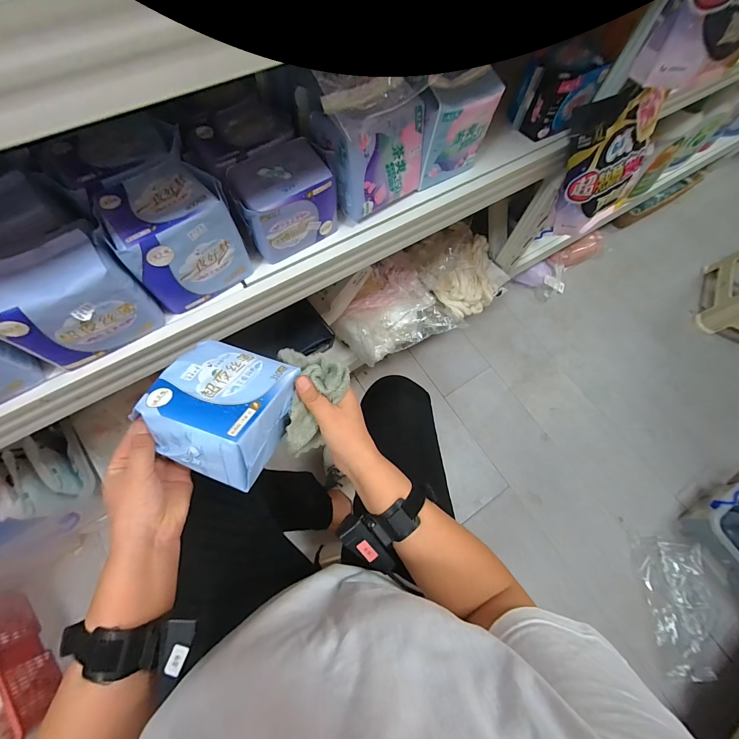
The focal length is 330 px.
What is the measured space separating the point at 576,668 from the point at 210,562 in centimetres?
45.2

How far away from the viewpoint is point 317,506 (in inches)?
28.83

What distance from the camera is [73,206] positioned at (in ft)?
1.136

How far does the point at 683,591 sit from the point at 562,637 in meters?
0.912

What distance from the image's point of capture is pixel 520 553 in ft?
2.985

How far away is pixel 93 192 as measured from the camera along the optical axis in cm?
35.0

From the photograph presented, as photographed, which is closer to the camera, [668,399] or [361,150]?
[361,150]

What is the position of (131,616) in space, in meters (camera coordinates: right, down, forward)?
(-0.203, 0.210, 0.286)

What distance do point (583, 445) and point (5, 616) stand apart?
1506 millimetres

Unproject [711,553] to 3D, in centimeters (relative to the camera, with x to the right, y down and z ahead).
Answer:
(84.0, 45.3, 82.2)

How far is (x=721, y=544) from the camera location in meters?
0.793

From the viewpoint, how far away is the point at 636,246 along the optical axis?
42.91 inches

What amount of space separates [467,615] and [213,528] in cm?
38.6

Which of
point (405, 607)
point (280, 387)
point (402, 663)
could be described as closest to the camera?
point (402, 663)

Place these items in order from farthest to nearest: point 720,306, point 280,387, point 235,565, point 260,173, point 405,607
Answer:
point 720,306 → point 235,565 → point 260,173 → point 280,387 → point 405,607

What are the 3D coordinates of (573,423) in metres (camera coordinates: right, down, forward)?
(0.630, 0.168, 1.037)

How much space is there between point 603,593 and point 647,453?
1.404 ft

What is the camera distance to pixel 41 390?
392 mm

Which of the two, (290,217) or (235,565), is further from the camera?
(235,565)

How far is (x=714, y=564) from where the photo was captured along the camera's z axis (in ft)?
2.705

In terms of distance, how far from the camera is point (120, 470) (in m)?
0.328

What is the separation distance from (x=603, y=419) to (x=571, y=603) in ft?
1.738

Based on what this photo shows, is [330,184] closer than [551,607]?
Yes
